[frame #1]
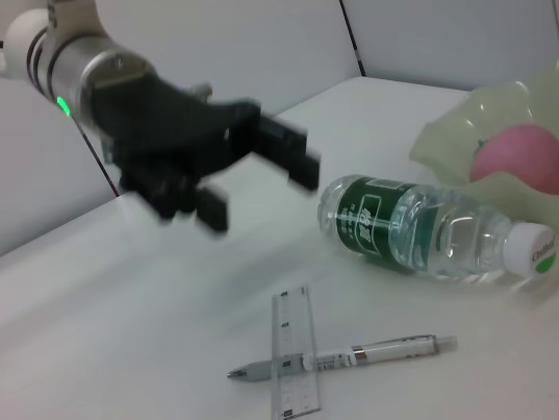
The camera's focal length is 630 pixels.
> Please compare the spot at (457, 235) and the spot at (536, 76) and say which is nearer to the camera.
the spot at (457, 235)
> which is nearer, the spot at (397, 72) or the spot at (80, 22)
the spot at (80, 22)
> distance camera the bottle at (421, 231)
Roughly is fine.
approximately 42 cm
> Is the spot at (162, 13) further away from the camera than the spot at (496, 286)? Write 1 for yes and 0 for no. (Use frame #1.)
1
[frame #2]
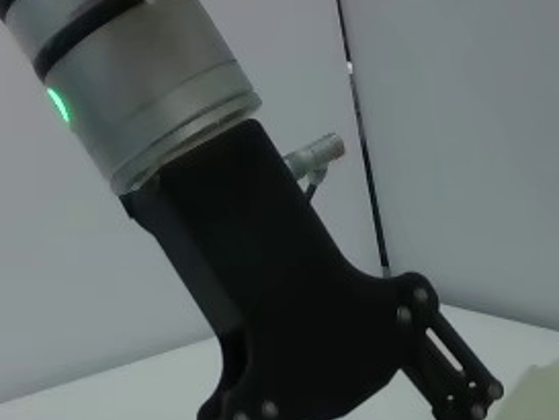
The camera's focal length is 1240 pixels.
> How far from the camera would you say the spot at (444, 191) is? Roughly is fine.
approximately 85 cm
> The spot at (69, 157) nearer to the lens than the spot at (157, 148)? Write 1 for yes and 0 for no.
0
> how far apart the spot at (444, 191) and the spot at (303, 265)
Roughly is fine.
approximately 50 cm
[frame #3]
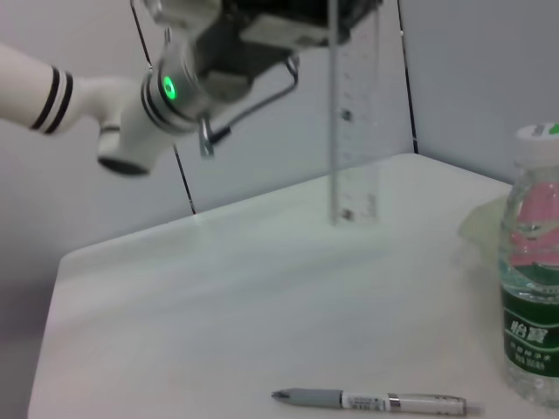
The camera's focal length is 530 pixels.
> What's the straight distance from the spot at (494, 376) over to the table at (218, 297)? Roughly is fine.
approximately 30 cm
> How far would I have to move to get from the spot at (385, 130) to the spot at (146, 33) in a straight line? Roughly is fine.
approximately 42 cm
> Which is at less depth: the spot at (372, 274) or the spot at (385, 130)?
the spot at (372, 274)
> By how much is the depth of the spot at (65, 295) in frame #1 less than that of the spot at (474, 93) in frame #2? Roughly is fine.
15 cm
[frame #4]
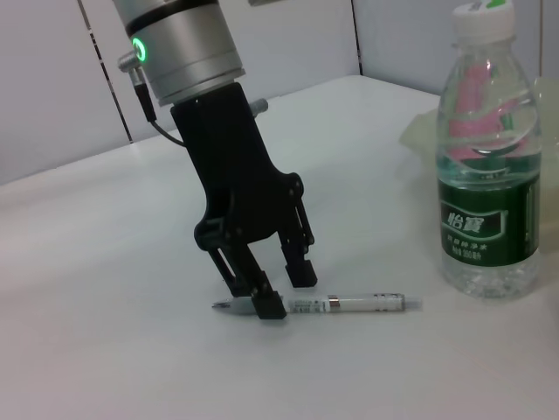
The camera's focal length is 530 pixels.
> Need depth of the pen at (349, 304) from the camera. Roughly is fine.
approximately 36 cm
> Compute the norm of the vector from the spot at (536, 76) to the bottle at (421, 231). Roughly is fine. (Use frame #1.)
approximately 23 cm
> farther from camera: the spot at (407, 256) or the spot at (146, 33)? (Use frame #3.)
the spot at (146, 33)
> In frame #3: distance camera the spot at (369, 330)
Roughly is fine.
approximately 47 cm
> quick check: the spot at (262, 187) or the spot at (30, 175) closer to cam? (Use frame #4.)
the spot at (262, 187)
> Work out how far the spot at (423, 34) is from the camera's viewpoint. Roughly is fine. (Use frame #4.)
approximately 72 cm
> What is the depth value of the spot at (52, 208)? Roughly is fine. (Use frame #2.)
approximately 85 cm
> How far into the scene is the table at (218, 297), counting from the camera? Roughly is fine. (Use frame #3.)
approximately 58 cm
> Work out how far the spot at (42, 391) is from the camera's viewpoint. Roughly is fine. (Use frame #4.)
approximately 36 cm
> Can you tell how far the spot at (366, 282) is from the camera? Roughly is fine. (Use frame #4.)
approximately 39 cm
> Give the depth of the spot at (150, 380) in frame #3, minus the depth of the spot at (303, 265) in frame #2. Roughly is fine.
9 cm
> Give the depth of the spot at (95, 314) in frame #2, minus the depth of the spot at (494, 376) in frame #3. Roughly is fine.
48 cm
